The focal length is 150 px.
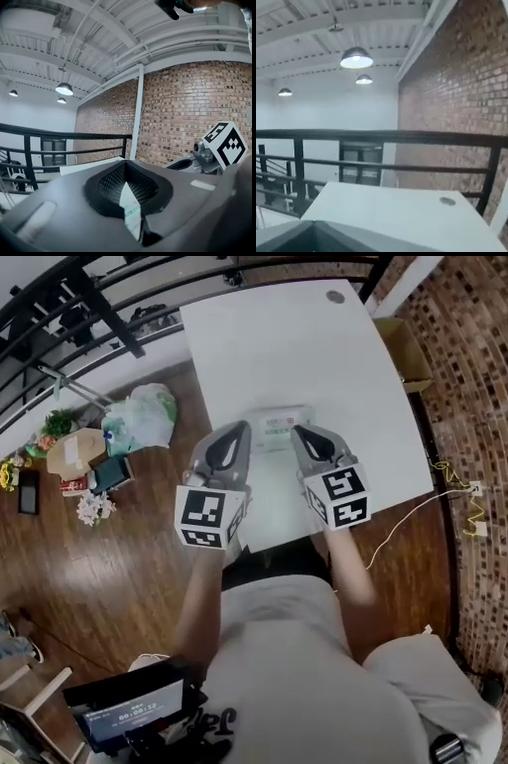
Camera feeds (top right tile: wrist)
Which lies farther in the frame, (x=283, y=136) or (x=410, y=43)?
(x=410, y=43)

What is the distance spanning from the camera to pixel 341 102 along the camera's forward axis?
6.277m

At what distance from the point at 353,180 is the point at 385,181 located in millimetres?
1551

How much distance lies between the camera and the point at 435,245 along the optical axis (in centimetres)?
34.8

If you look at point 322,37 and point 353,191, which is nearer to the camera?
point 353,191

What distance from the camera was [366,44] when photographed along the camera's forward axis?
415.1 centimetres

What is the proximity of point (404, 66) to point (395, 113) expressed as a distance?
89.23 inches

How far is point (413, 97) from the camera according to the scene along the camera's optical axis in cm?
423.8

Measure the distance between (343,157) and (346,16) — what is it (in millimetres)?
5625

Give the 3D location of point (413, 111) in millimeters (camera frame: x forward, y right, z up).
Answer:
(4088, 816, 361)

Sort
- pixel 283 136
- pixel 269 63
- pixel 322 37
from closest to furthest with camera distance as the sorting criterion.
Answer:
1. pixel 283 136
2. pixel 322 37
3. pixel 269 63

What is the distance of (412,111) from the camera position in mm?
4268

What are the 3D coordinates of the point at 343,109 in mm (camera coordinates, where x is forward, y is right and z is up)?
(6310, -1562, 716)

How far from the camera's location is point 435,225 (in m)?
0.432

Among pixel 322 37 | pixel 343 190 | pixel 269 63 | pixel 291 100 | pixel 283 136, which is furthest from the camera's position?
pixel 291 100

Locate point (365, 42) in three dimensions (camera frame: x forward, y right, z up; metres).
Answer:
(3.949, -0.294, 2.278)

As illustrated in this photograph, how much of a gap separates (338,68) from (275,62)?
2614mm

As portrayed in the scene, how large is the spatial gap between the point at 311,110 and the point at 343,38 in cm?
372.5

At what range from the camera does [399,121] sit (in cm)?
612.5

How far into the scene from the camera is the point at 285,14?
6.681 feet

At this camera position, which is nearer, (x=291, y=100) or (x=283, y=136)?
(x=283, y=136)

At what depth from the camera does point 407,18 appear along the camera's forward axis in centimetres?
251.0

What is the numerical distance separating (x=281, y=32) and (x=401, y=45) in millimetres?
3245
